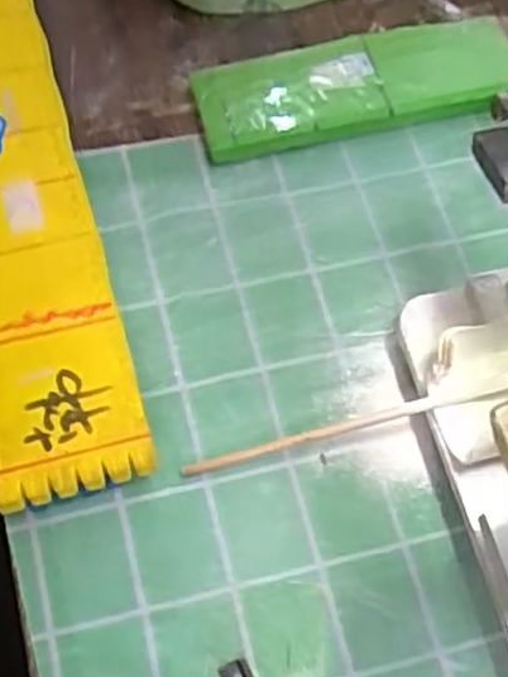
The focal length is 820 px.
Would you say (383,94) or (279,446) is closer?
(279,446)

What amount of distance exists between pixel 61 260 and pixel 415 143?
203 millimetres

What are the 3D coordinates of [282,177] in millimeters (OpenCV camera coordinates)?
(15, -83, 439)

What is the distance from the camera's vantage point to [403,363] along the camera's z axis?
0.395 m

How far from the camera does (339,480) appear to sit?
14.33 inches

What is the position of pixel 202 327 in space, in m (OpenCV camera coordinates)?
(-0.025, -0.005, 0.401)

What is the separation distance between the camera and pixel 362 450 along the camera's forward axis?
0.371 meters

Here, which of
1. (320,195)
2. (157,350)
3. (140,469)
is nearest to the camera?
(140,469)

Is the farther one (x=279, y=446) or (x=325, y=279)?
(x=325, y=279)

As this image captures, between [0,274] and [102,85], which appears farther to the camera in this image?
[102,85]

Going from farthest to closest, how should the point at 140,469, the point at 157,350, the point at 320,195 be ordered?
the point at 320,195 → the point at 157,350 → the point at 140,469

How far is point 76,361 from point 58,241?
6.1 centimetres

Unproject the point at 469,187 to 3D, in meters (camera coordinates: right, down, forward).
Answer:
(0.115, -0.080, 0.445)

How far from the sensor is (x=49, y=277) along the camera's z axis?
377 millimetres

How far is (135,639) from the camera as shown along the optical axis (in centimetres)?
33.1

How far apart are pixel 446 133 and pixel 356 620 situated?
274 mm

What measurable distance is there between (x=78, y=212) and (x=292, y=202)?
108 millimetres

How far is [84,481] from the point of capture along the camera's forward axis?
1.118 ft

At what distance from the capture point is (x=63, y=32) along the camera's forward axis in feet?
1.624

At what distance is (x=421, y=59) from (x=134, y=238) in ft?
0.634

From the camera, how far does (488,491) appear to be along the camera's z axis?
1.112ft

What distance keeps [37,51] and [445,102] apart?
0.723 feet

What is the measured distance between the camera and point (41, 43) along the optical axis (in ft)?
1.469
